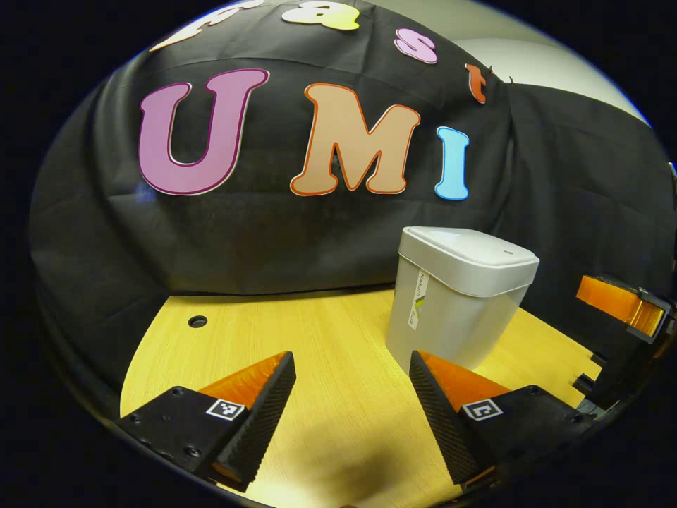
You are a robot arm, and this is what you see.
[request] Camera-to-point <378, 191> range?
[reply] Depth: 53.9 cm.
[request] How far into the scene is point <309, 343>, counting from the camera?
[reply] That's 45.3 cm.
[request] Point <309, 343> is how far from point <297, 339>?
[reply] Just about 2.9 cm.
[request] Where along the depth axis is point <191, 223>, counting from the camera?
[reply] Roughly 42.0 cm from the viewpoint.
[request] What depth does the camera see point <190, 291> at?
[reply] It's about 52.5 cm away.
[request] Can you tell if point <455, 417> is more than 3.8 cm away from the camera?
[reply] Yes.
[request] I want to know how far point <213, 323> is from the camera.
[reply] Looks like 47.1 cm.
[request] Depth estimate for point <297, 339>, please.
[reply] The camera is 46.0 cm from point <297, 339>.
